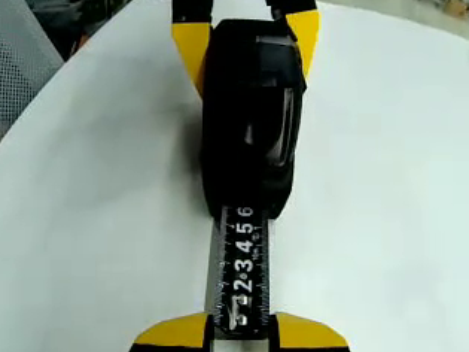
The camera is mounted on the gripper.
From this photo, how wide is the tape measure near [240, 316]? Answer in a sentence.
For the tape measure near [240, 316], the width is 0.9in.
